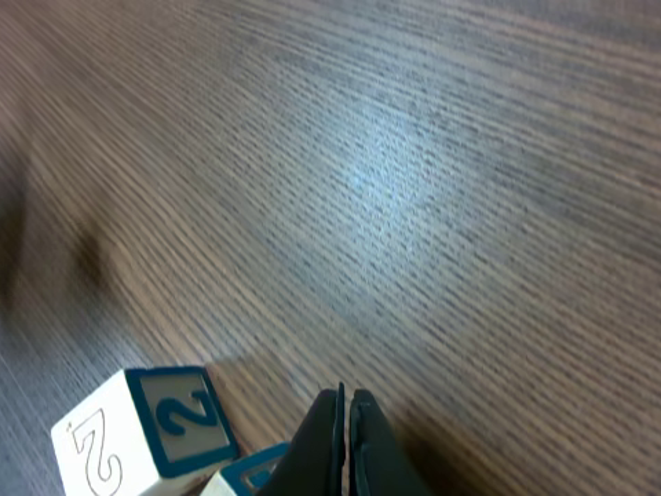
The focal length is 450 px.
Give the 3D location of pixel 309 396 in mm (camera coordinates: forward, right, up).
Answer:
(121, -6, -40)

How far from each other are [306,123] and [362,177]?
0.03 metres

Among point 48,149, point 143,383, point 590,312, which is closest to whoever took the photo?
point 590,312

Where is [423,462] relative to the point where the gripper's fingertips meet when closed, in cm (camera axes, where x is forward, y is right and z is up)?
(0.9, 1.9, -1.6)

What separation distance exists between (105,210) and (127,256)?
24 mm

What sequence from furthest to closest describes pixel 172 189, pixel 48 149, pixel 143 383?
pixel 48 149 > pixel 172 189 > pixel 143 383

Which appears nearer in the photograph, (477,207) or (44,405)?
(477,207)

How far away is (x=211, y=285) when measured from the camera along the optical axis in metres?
0.14

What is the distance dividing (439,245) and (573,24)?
6.4 cm

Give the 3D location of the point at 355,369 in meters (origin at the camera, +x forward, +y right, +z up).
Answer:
(0.116, 0.007, -0.032)

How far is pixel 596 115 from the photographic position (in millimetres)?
101

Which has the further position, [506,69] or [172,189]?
[172,189]

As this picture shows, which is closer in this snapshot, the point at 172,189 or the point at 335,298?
the point at 335,298

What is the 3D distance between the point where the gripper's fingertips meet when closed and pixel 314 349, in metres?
0.03

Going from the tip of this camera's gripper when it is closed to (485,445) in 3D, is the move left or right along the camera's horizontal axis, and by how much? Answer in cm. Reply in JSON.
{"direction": "right", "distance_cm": 3.2}

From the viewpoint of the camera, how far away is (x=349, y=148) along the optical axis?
0.425 ft

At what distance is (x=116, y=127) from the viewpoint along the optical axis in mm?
180

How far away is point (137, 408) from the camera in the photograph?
0.11 m

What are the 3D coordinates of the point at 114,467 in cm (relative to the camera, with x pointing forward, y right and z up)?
(10.8, -5.1, -5.2)

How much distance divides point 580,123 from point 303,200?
7.5 centimetres

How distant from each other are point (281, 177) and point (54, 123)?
0.13 m

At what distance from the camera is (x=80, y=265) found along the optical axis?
174 millimetres

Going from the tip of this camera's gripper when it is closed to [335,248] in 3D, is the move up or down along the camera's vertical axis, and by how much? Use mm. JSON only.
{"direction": "up", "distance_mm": 34}

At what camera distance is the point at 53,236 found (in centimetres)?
18.5

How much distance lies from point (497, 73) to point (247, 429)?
0.388 feet

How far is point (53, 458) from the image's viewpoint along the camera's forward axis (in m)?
0.16

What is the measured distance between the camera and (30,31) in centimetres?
22.6
